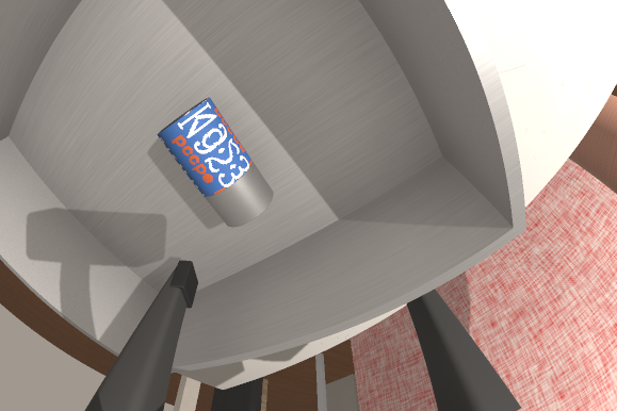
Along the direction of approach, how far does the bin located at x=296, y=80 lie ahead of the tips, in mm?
Roughly 17 millimetres.
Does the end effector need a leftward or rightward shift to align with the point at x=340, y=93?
Right.
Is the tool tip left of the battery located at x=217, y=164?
No.
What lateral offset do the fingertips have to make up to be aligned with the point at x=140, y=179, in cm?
Left 8.4 centimetres.
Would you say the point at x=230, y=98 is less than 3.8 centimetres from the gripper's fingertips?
No.
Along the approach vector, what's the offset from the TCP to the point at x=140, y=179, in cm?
Roughly 2.0 centimetres.
